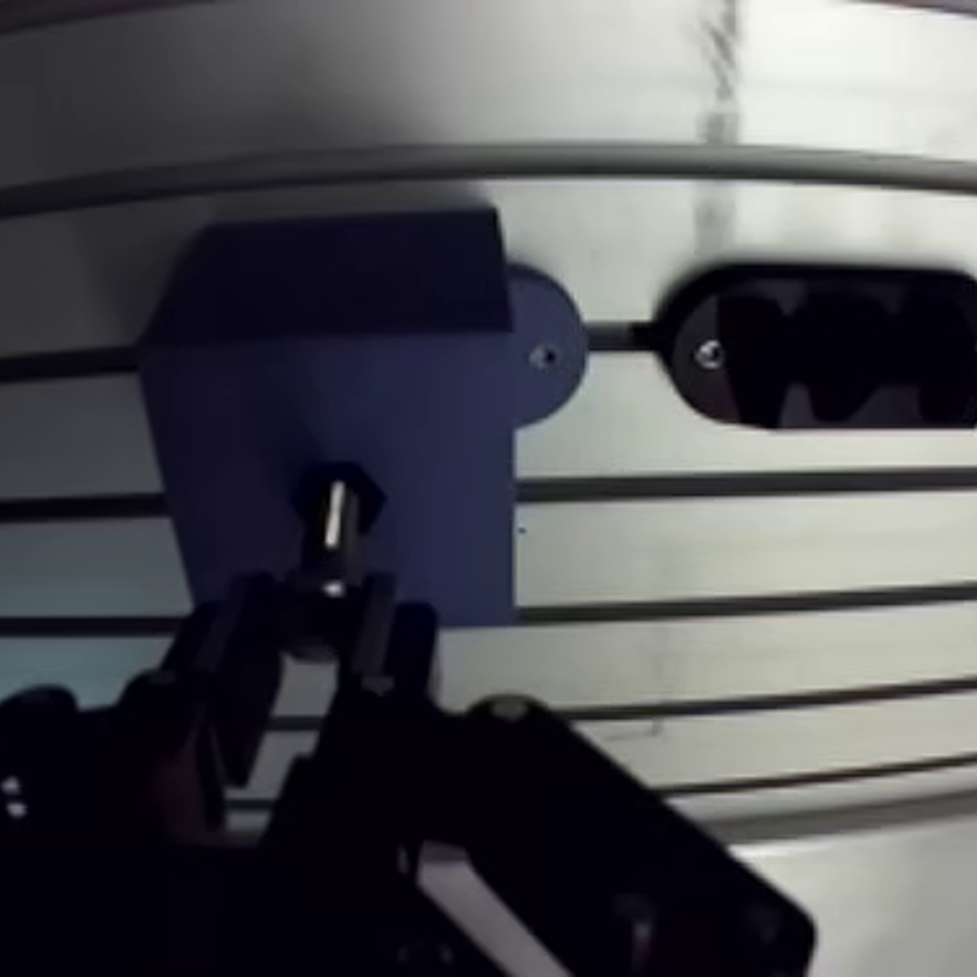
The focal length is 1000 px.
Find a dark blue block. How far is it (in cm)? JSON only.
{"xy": [328, 341], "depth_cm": 18.5}
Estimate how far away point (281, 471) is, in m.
0.201
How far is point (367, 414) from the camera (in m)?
0.194
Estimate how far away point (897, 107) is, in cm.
22.4
